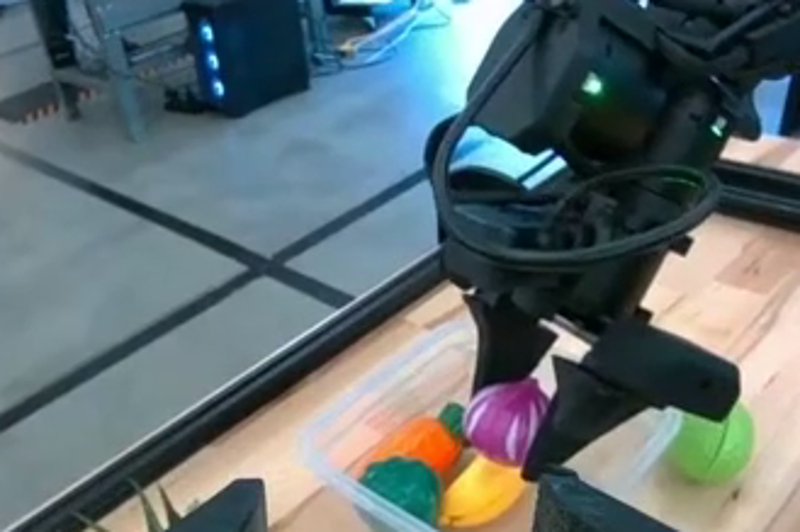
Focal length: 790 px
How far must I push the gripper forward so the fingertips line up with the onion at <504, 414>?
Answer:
Looks like 28.9 cm.
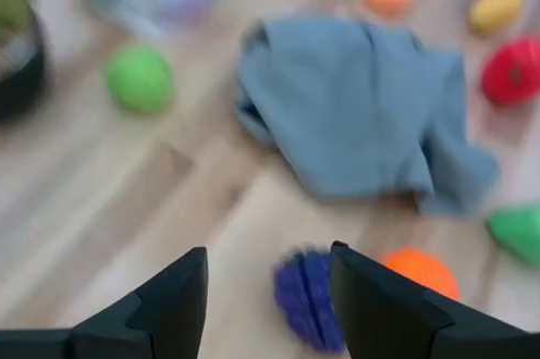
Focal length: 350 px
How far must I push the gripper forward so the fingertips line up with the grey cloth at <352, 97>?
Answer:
Looks like 18.3 cm.
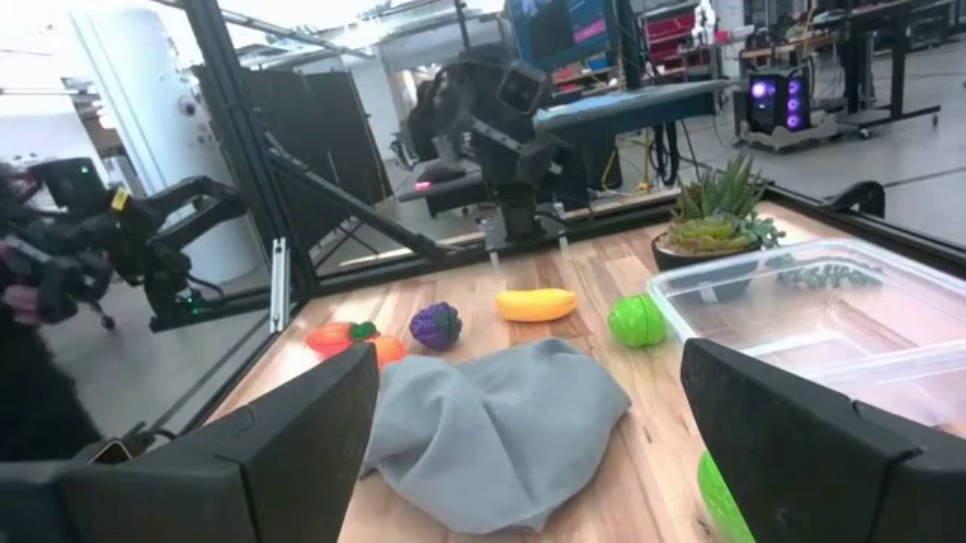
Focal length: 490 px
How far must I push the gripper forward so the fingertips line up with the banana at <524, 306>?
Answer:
Looks like 38.7 cm.
